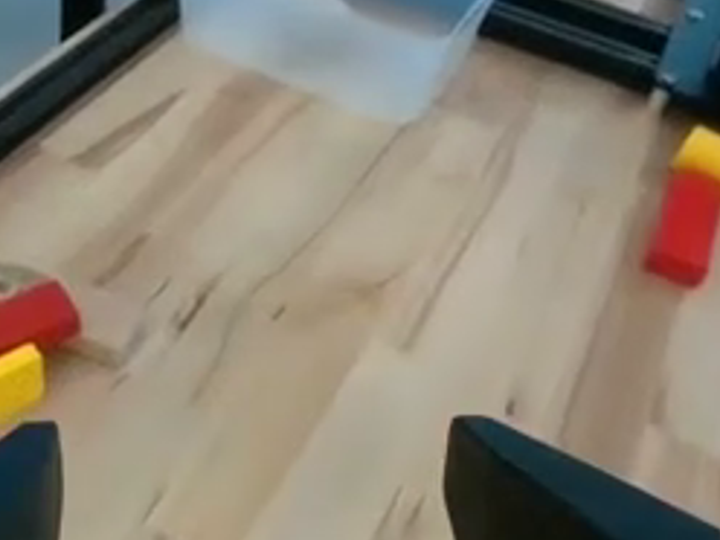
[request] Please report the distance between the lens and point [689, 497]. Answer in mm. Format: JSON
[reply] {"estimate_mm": 450}
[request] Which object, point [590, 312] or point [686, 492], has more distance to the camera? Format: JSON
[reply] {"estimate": "point [590, 312]"}
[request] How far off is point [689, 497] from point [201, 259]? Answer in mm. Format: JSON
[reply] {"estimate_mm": 252}
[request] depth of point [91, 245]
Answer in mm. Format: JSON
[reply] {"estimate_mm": 475}
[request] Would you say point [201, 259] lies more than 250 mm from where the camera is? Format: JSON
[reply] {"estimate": true}
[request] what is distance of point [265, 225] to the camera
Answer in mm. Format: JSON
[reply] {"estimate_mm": 519}
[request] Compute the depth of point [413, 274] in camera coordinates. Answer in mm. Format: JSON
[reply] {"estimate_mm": 516}
